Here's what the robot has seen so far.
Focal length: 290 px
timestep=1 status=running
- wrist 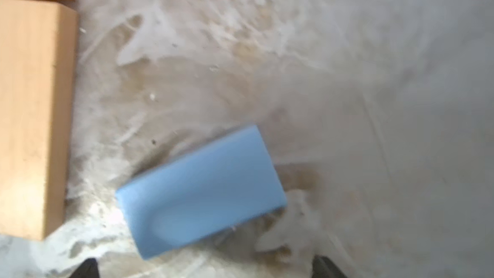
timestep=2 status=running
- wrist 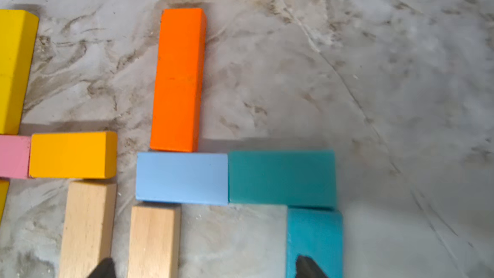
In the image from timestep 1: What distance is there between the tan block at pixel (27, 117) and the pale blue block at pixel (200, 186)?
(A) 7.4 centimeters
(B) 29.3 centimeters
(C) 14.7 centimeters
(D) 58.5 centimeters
A
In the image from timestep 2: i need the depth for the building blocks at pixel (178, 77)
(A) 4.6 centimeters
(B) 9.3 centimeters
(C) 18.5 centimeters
C
